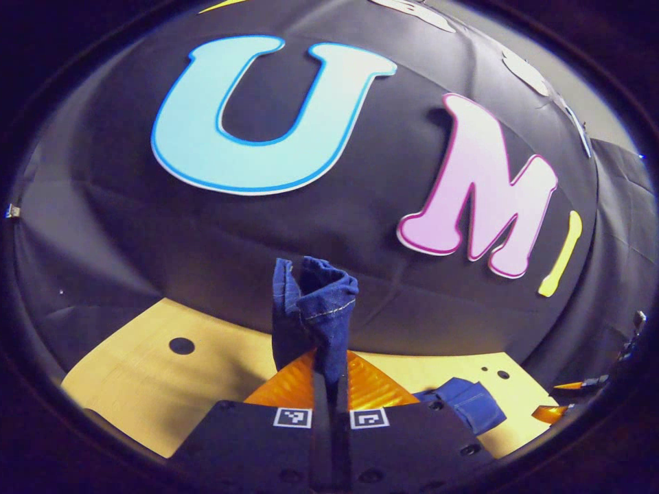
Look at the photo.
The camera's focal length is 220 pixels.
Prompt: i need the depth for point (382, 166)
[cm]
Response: 28.1 cm

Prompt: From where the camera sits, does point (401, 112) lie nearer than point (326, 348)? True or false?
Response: false

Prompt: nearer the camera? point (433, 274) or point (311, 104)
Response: point (311, 104)

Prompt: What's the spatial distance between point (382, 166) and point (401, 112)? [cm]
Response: 10.0 cm

